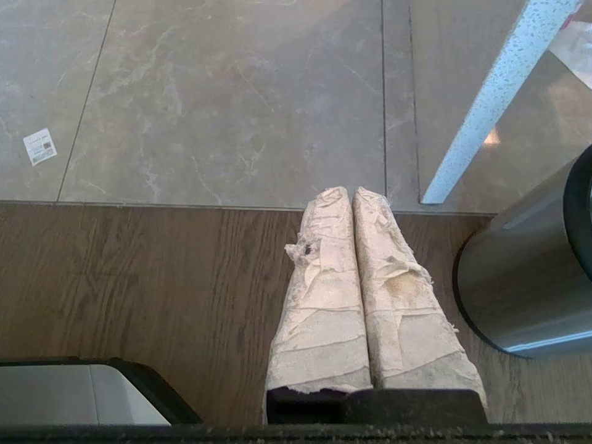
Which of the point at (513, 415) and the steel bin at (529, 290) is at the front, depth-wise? the steel bin at (529, 290)
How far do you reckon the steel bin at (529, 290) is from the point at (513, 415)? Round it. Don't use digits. twenty-nine centimetres
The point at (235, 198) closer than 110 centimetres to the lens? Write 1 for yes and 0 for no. 1
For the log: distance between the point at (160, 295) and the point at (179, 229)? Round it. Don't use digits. twelve centimetres
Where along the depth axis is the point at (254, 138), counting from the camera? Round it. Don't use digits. eighty centimetres
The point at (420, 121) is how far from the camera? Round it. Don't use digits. seventy-four centimetres
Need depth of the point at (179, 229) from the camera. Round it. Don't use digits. seventy-five centimetres
